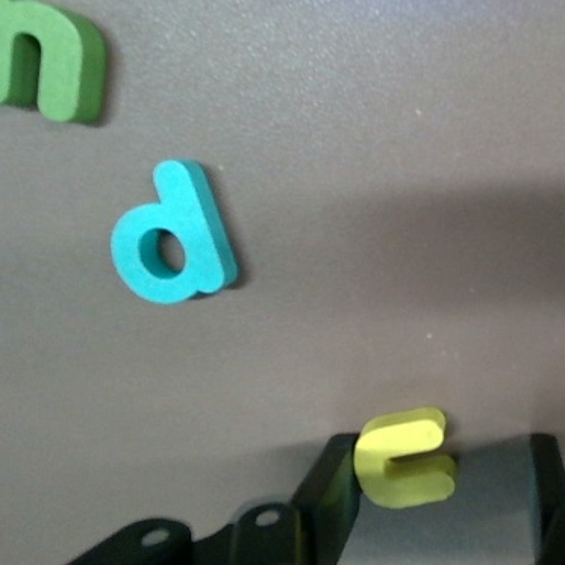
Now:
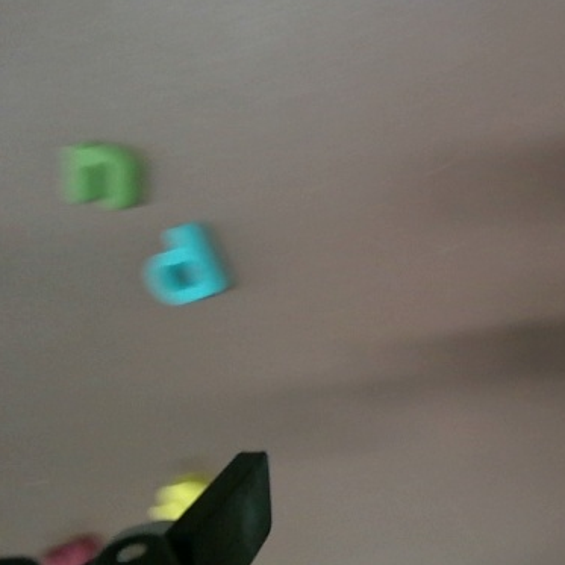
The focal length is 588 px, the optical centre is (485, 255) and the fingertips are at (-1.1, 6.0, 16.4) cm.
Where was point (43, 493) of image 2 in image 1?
out of view
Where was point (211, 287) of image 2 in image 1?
[207, 278]
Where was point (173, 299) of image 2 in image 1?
[155, 292]
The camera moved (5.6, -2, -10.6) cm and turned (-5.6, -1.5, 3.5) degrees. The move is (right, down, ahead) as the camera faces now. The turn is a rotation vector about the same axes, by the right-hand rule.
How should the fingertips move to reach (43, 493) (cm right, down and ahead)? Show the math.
In image 1: out of view, so can't triangulate
Depth by eye ≈ 28.4 cm
Right of the camera ≈ -21.6 cm
Down from the camera ≈ 11.6 cm
From the fingertips = (right, down, depth) − fingertips = (-21.6, 11.6, 28.4) − (-1.1, 6.0, 16.4) = (-20.5, 5.6, 12.0) cm
Between the fingers? no
